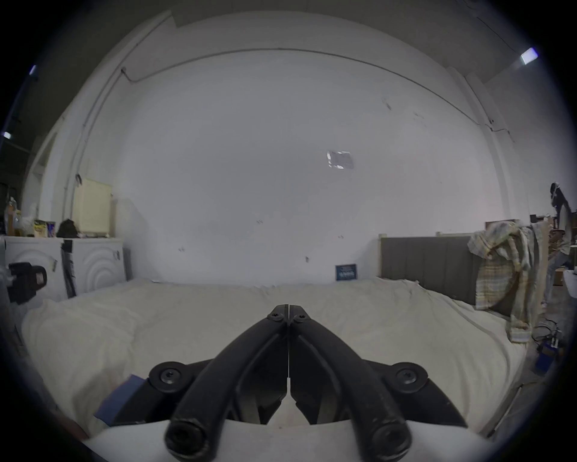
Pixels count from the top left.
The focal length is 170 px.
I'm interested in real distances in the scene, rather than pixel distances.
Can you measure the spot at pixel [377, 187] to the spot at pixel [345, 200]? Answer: 0.34 m
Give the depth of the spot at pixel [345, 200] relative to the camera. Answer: 1.28 m
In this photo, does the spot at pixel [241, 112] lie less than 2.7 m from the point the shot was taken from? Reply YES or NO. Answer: YES
